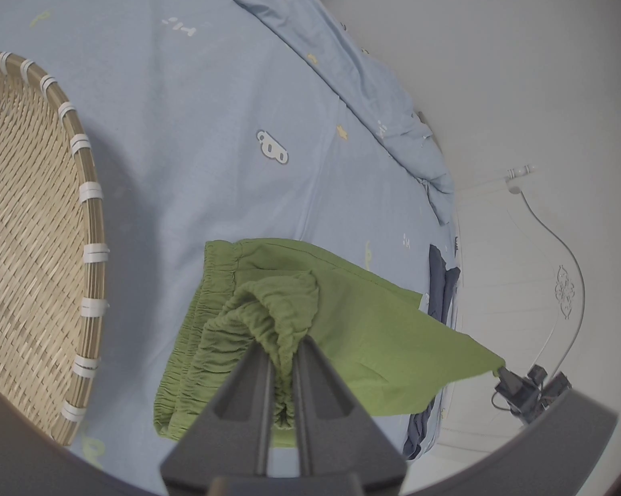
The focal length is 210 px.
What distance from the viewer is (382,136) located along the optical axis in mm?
483

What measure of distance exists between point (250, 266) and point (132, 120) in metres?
0.18

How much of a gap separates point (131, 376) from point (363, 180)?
1.445 feet

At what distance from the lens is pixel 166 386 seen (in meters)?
0.12

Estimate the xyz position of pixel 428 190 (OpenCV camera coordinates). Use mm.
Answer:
(473, -220, 756)

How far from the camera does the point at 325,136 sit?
324 millimetres

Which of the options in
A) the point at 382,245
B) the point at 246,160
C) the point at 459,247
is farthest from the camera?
the point at 459,247

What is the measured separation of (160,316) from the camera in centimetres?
13.5

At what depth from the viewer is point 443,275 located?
29.02 inches

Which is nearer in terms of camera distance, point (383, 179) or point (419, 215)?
point (383, 179)

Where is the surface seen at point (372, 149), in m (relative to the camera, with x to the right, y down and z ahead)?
(0.154, -0.232, 0.458)

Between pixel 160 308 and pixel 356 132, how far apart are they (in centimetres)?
46.7

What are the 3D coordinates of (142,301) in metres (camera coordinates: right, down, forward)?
(-0.127, 0.044, 0.126)

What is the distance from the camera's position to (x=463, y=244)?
3.417 ft

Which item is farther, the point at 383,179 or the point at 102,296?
the point at 383,179

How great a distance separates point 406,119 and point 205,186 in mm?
629

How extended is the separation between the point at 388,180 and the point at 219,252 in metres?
0.46

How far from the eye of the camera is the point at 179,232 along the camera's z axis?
0.505 feet

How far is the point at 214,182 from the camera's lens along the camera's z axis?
180 millimetres

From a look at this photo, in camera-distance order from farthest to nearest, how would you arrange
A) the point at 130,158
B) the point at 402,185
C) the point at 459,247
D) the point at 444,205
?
the point at 459,247 → the point at 444,205 → the point at 402,185 → the point at 130,158

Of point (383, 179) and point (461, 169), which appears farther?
point (461, 169)

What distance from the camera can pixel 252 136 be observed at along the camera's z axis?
0.22m

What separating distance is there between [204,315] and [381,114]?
57.3cm
